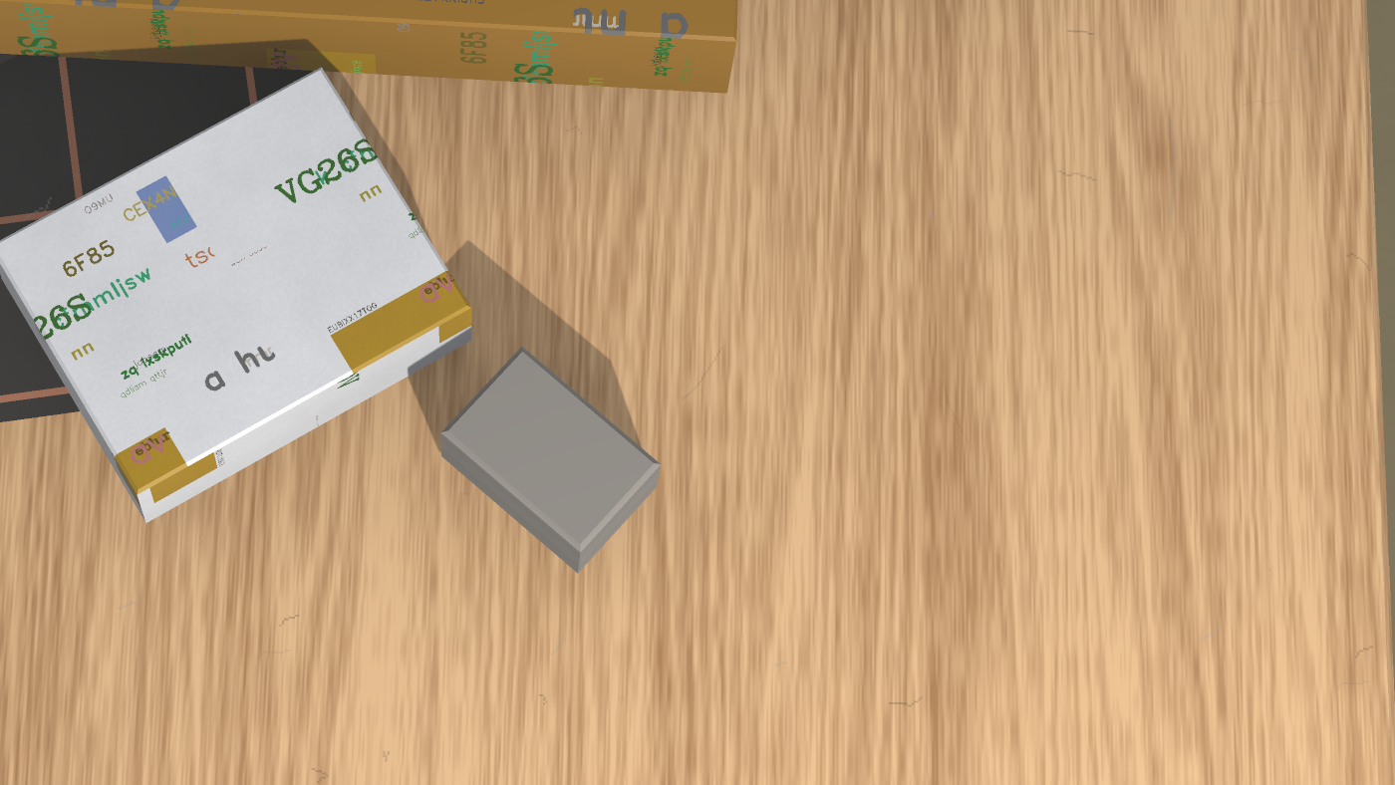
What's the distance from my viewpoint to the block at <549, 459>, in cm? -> ~85.1 centimetres
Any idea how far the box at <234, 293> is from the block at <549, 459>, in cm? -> ~8.2 centimetres
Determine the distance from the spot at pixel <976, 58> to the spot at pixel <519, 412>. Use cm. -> ~15.1 centimetres
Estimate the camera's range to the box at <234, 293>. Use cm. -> ~85.3 centimetres
